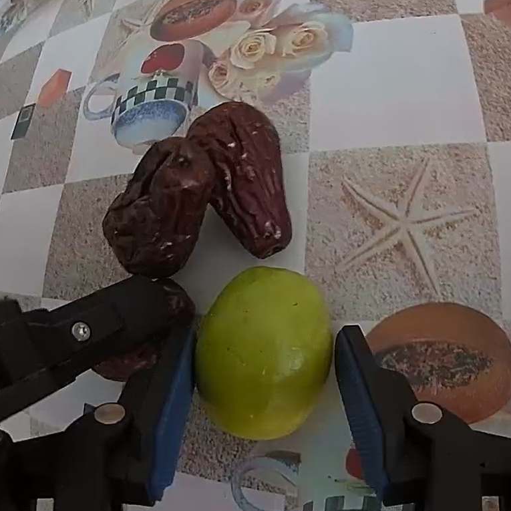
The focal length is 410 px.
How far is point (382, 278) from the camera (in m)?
0.124
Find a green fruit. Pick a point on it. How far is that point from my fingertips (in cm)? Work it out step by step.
Where the fingertips would meet: pixel (265, 344), depth ≈ 12.9 cm
Green fruit: pixel (262, 356), depth ≈ 9.7 cm
Forward = object depth − fingertip depth = 9.7 − 12.9 = -3.2 cm
Right of the fingertips ≈ -0.1 cm
Down from the fingertips ≈ -0.6 cm
Total distance = √(forward² + right² + down²) = √((-3.2)² + (-0.1)² + (-0.6)²) = 3.3 cm
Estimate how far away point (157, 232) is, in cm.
11.9
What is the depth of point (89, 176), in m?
0.186
